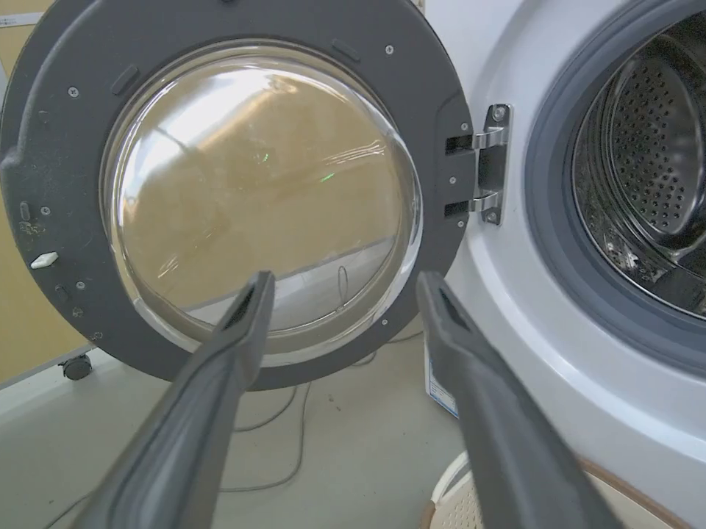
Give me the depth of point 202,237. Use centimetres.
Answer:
32.4 cm
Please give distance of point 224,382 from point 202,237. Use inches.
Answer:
10.8 in
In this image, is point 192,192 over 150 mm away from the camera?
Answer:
yes
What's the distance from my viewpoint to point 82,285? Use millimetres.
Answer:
339 mm
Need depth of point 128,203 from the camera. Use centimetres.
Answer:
31.1 cm
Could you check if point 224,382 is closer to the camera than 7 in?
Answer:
yes
